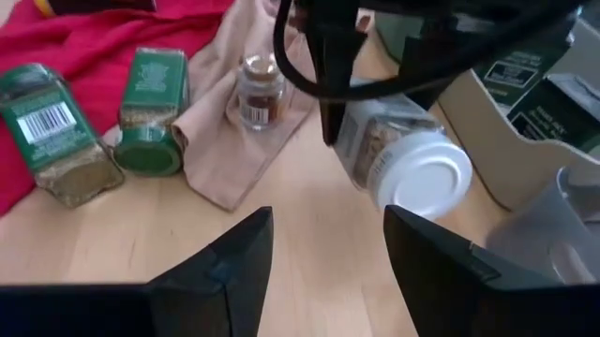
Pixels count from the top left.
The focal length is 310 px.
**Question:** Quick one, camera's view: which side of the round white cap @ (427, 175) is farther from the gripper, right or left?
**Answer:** right

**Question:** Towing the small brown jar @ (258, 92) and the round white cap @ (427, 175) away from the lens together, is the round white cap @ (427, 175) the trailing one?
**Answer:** yes

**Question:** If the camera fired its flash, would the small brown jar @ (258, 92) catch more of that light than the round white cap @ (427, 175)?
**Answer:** no

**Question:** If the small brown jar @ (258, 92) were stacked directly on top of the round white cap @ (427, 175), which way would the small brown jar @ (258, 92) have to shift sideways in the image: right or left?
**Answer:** right

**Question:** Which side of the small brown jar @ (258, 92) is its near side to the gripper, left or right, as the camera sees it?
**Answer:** right

